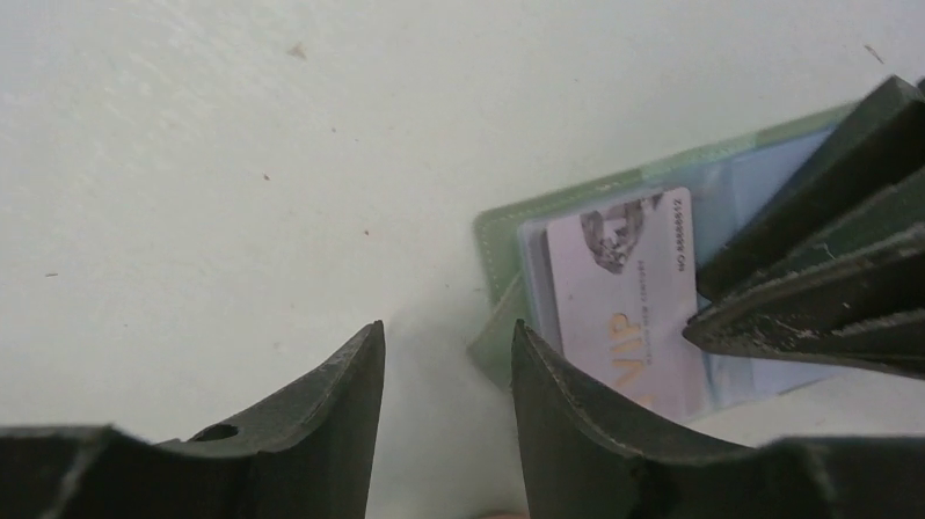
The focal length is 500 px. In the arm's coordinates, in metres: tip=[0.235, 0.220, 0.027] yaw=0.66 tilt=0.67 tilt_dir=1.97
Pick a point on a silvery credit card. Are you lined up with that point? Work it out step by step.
Silvery credit card: pixel (619, 246)
Spot straight below the gripper: (435, 315)
Offset right in the picture ≈ 0.060 m
Offset up in the picture ≈ 0.023 m
Picture right, in the arm's axes = (cos(yaw), sin(yaw)) = (cos(0.66), sin(0.66)) = (0.790, 0.613)
Picture up, in the arm's axes = (-sin(yaw), cos(yaw)) = (-0.613, 0.790)
Move = offset right * picture right + offset up * picture up = 0.060 * (0.790, 0.613) + 0.023 * (-0.613, 0.790) = (0.033, 0.055) m
Goal = tip + move = (0.235, 0.220) + (0.033, 0.055) = (0.268, 0.275) m
Length of the move = sqrt(0.033^2 + 0.055^2) = 0.064 m
Lined up (within 0.02 m)? 0.064 >= 0.02, so no
